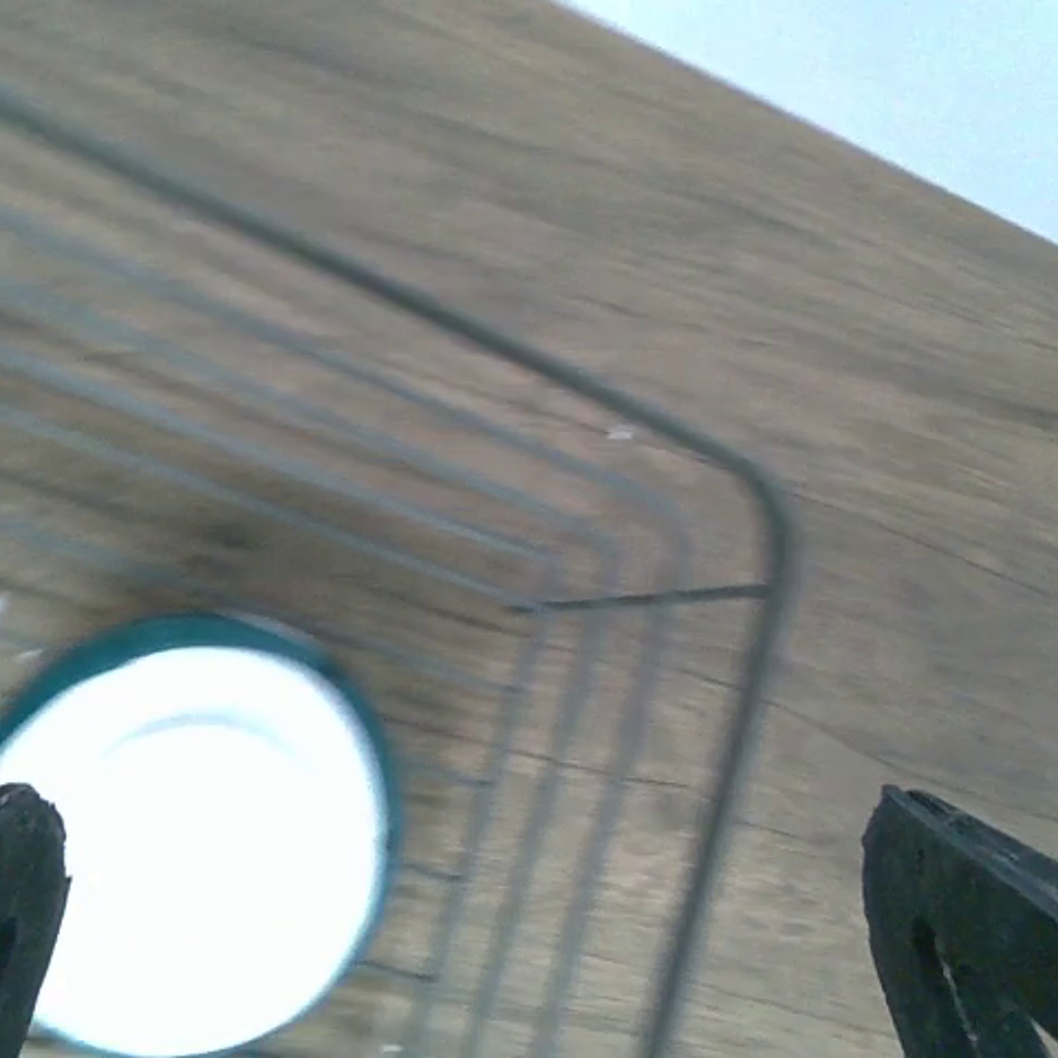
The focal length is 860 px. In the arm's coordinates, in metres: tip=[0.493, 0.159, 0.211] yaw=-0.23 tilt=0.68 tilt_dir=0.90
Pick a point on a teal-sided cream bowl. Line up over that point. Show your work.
Teal-sided cream bowl: at (212, 761)
Going straight down, the gripper lands at: (304, 751)
Offset right in the picture ~ -0.021 m
Offset up in the picture ~ -0.002 m
Picture right, in the arm's axes = (cos(yaw), sin(yaw)) = (cos(-0.23), sin(-0.23)) = (0.974, -0.228)
Picture up, in the arm's axes = (-sin(yaw), cos(yaw)) = (0.228, 0.974)
Move = offset right * picture right + offset up * picture up = -0.021 * (0.974, -0.228) + (-0.002) * (0.228, 0.974) = (-0.021, 0.003) m
Goal = tip + move = (0.493, 0.159) + (-0.021, 0.003) = (0.472, 0.162) m
Distance to move = sqrt((-0.021)**2 + 0.003**2) = 0.021 m
Lined up before moving (within 0.02 m)? 0.021 >= 0.02, so no
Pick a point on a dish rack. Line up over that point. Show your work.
Dish rack: at (69, 397)
Going straight down, the gripper lands at: (304, 751)
Offset right in the picture ~ -0.065 m
Offset up in the picture ~ 0.103 m
Picture right, in the arm's axes = (cos(yaw), sin(yaw)) = (cos(-0.23), sin(-0.23)) = (0.974, -0.228)
Picture up, in the arm's axes = (-sin(yaw), cos(yaw)) = (0.228, 0.974)
Move = offset right * picture right + offset up * picture up = -0.065 * (0.974, -0.228) + 0.103 * (0.228, 0.974) = (-0.040, 0.115) m
Goal = tip + move = (0.493, 0.159) + (-0.040, 0.115) = (0.453, 0.274) m
Distance to move = sqrt((-0.040)**2 + 0.115**2) = 0.122 m
Lined up before moving (within 0.02 m)? 0.122 >= 0.02, so no
